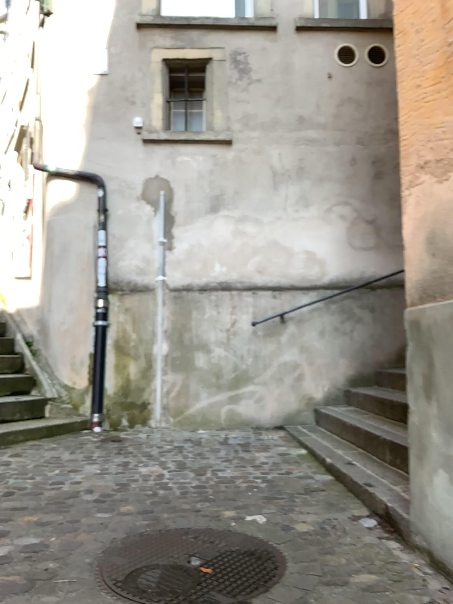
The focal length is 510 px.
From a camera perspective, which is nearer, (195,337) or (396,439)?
(396,439)

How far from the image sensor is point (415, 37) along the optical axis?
2061 mm

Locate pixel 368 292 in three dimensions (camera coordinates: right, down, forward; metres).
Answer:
(1.38, -0.08, 4.97)

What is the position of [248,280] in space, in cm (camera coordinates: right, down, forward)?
(20, -19, 495)

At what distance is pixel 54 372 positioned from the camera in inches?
188

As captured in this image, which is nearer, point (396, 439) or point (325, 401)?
point (396, 439)

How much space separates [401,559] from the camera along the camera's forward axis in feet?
6.23

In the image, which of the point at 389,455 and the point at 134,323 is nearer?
the point at 389,455

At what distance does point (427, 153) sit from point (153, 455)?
259 centimetres

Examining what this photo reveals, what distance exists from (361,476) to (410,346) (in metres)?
1.07

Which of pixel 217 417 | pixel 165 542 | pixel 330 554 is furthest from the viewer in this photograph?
pixel 217 417

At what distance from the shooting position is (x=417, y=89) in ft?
6.65

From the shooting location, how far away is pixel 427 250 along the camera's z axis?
6.26 feet

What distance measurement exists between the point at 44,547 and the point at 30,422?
87.7 inches

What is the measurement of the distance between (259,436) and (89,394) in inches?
64.0

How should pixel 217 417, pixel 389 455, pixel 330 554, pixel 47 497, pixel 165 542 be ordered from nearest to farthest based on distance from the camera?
pixel 330 554 < pixel 165 542 < pixel 47 497 < pixel 389 455 < pixel 217 417

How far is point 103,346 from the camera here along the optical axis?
4781mm

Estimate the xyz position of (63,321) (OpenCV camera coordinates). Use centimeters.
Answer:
(-157, 20, 486)

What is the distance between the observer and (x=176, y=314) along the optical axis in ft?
15.9

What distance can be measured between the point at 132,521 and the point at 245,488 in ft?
2.35

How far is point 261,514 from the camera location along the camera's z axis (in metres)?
2.40

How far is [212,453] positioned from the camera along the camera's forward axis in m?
3.57

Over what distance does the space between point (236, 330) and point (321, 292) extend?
910 mm
